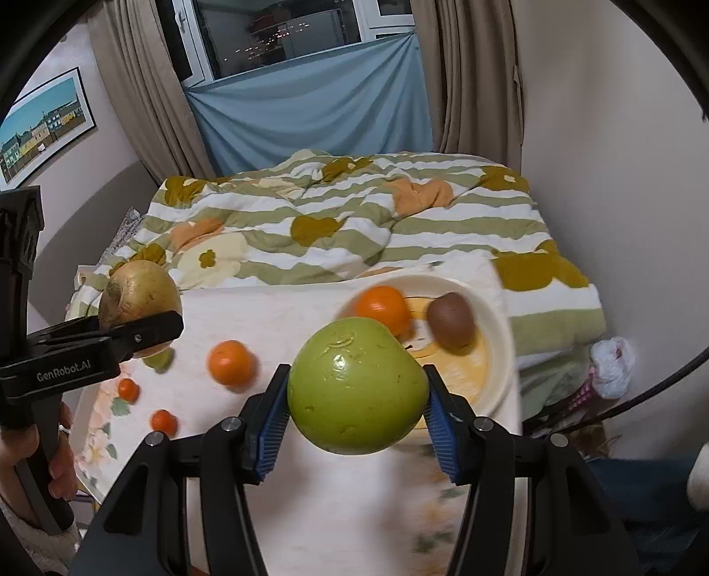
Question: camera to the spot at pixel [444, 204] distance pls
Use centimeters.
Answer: 79.3

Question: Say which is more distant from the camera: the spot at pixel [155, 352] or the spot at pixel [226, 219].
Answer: spot at pixel [226, 219]

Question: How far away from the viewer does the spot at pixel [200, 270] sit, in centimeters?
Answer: 77.3

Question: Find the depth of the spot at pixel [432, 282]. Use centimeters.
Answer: 32.0

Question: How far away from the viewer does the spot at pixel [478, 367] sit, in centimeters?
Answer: 26.1

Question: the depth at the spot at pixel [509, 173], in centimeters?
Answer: 86.5

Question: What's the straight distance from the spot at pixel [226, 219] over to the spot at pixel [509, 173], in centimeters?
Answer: 111.8

